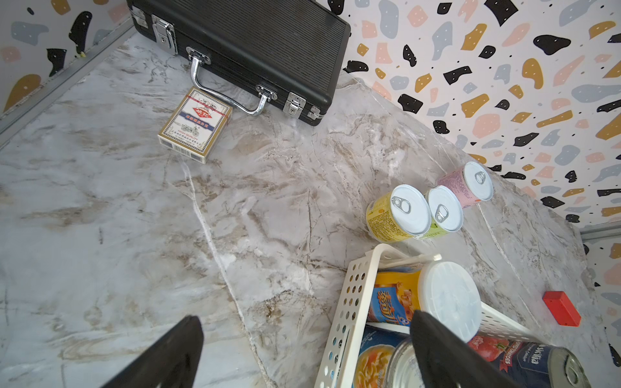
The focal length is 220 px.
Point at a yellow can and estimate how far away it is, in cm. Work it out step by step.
Location: (399, 213)
Endpoints: (391, 190), (404, 239)
Size in pixels = √((404 - 391)² + (239 - 190)²) = 51 px
Real size ≈ 7.0 cm
Distance from the camera = focal length × real size / size in pixels = 220 × 7.0 / 51 = 30.2 cm
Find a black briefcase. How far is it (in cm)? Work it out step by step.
Location: (272, 45)
Endpoints: (142, 34), (340, 67)
Size in pixels = √((340 - 142)² + (67 - 34)²) = 201 px
Real size ≈ 29.5 cm
Distance from the camera = focal length × real size / size in pixels = 220 × 29.5 / 201 = 32.3 cm
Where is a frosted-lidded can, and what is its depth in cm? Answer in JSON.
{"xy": [469, 182], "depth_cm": 39.9}
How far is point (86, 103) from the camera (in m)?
0.27
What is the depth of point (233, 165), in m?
0.31
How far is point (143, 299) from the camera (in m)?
0.23
